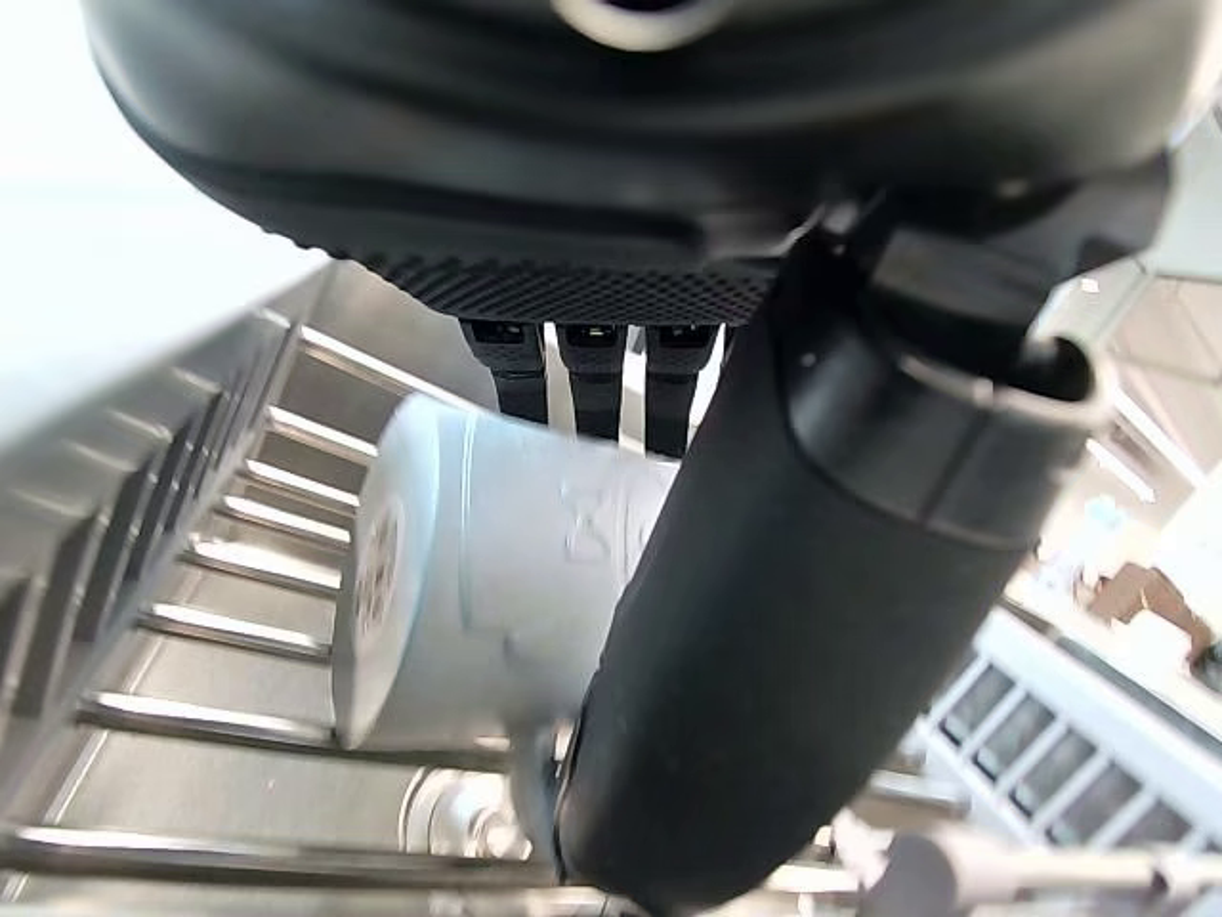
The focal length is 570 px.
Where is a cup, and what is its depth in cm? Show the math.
Location: (468, 572)
Endpoints: (451, 745), (532, 427)
Span in pixels = √((532 - 451)² + (745 - 427)²) = 328 px
Actual span ≈ 5.5 cm
Depth = focal length · actual span / span in pixels = 570 · 5.5 / 328 = 9.6 cm
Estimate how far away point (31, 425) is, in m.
0.111
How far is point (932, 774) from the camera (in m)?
0.279
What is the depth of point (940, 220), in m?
0.044
